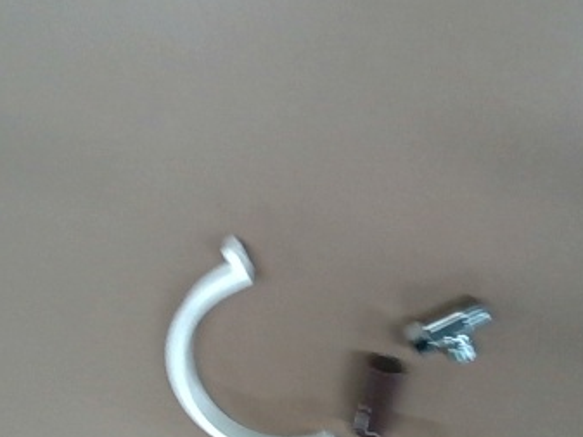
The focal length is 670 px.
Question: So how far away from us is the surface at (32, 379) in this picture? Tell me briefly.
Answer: Depth: 0.540 meters.

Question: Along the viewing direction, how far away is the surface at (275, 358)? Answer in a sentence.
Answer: That's 0.512 meters.

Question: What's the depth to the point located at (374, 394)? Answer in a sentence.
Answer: I'd estimate 0.488 meters.

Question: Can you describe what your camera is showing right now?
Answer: A few small objects rest on a plain brownish surface, grouped toward the bottom of the view. There is a white curved piece shaped like an open ring, a dark reddish-brown cylindrical item, and a small shiny metallic object. The upper part of the view is empty.

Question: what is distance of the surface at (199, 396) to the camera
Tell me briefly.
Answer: 0.520 meters, roughly.

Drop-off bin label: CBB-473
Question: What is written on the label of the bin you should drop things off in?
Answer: CBB-473

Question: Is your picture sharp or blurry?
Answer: Rather blurry

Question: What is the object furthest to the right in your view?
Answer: It is a small, shiny, silvery object that looks like a metal fitting.

